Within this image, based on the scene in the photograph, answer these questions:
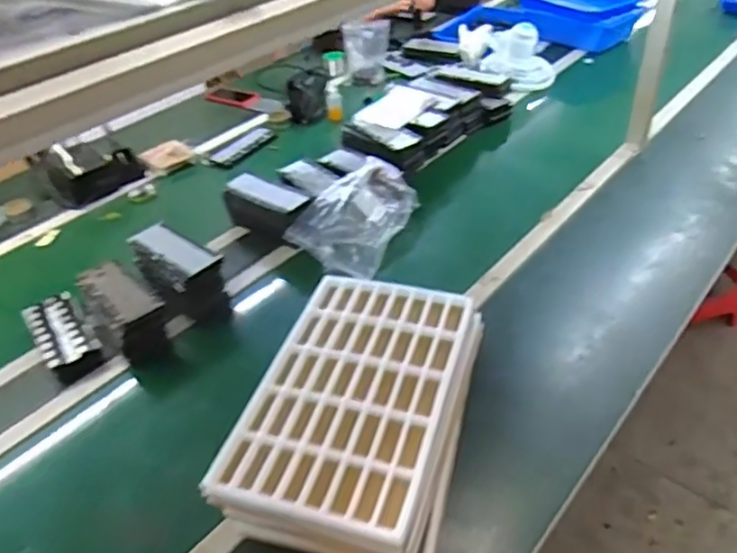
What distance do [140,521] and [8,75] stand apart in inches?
24.48

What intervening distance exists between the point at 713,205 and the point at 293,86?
1060 millimetres

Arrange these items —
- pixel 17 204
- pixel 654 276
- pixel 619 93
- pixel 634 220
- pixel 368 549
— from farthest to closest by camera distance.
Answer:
1. pixel 619 93
2. pixel 17 204
3. pixel 634 220
4. pixel 654 276
5. pixel 368 549

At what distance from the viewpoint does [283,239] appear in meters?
1.207

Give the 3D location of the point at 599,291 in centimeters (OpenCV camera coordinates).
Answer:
(43.0, 2.8, 114.2)

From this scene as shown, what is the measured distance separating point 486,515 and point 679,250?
0.708 metres

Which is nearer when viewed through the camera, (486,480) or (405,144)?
(486,480)

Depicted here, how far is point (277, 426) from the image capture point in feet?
2.617

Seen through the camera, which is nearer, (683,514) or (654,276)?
(654,276)

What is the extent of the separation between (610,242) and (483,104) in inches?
21.82

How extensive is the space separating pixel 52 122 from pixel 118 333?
0.652 m

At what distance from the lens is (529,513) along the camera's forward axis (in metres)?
0.783

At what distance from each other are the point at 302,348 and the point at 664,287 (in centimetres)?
67.9

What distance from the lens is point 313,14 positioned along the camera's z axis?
56.6cm

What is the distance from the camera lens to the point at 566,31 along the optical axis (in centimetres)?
204.7

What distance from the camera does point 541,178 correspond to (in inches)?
70.80

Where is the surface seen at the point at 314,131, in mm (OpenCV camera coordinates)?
(-149, -405, 1709)

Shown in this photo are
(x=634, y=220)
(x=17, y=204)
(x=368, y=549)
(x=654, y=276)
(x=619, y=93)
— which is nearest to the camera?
(x=368, y=549)

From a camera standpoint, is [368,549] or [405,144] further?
[405,144]

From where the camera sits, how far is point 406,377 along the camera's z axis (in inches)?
33.39

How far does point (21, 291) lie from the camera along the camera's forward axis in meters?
1.338

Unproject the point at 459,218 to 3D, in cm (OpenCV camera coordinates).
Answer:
(20.4, -13.1, 138.4)

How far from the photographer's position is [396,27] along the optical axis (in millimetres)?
2171
